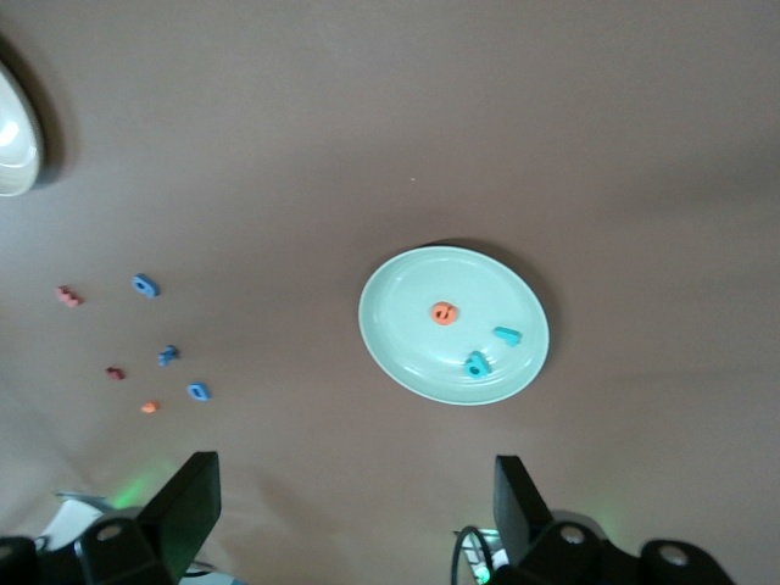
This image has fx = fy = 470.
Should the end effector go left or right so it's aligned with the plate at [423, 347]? right
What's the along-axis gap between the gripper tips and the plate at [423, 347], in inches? 14.5 in
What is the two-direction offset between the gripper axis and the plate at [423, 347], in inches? right 1.9 in and down 1.7 in
